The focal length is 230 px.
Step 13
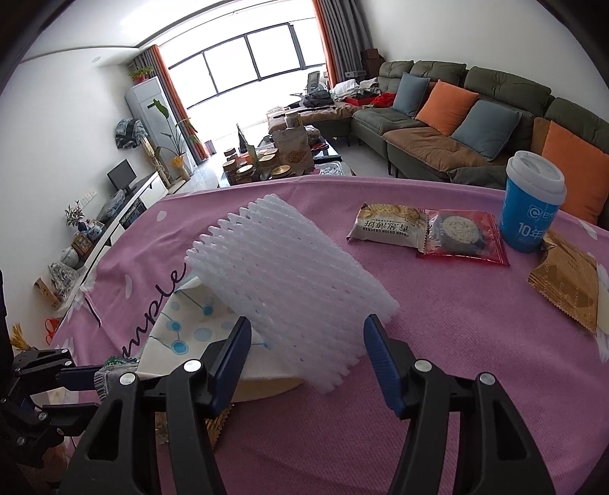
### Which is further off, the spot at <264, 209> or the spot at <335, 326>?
spot at <264, 209>

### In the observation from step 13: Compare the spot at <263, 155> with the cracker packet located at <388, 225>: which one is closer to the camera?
cracker packet located at <388, 225>

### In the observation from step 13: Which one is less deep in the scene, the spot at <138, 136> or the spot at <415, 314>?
spot at <415, 314>

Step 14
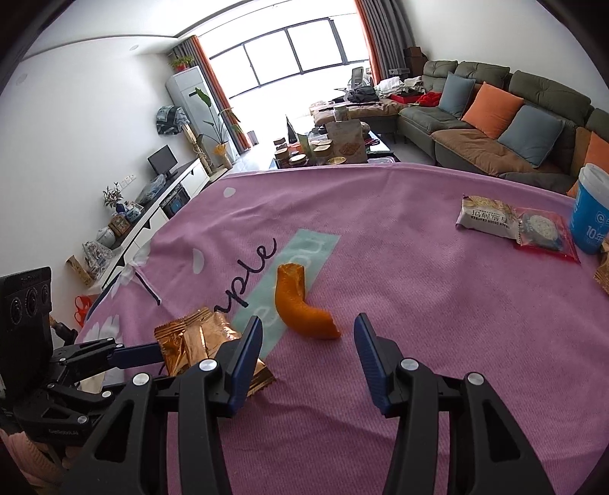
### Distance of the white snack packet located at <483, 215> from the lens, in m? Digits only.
0.15

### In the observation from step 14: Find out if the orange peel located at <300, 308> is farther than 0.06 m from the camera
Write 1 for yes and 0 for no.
1

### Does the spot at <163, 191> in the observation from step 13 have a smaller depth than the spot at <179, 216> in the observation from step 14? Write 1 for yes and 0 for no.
0

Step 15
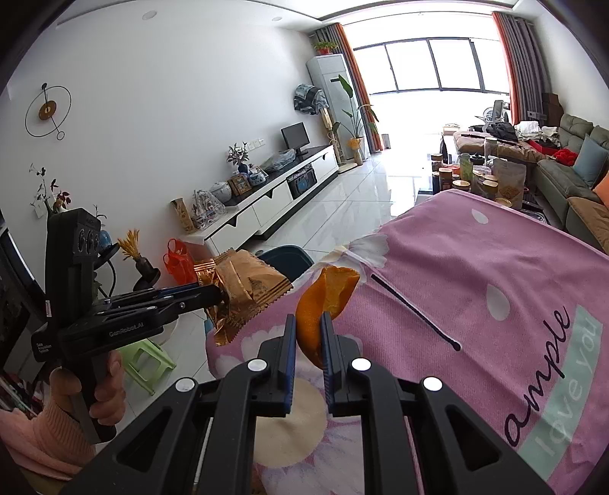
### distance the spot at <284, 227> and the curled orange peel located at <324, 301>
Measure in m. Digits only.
1.95

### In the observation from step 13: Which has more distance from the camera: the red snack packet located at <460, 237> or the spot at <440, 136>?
spot at <440, 136>

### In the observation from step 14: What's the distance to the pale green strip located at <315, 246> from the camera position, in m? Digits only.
0.20

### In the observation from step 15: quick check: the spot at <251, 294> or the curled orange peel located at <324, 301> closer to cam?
curled orange peel located at <324, 301>

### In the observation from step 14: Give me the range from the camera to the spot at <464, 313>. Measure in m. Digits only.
0.12

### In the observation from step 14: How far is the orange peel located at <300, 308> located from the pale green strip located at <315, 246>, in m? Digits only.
0.07

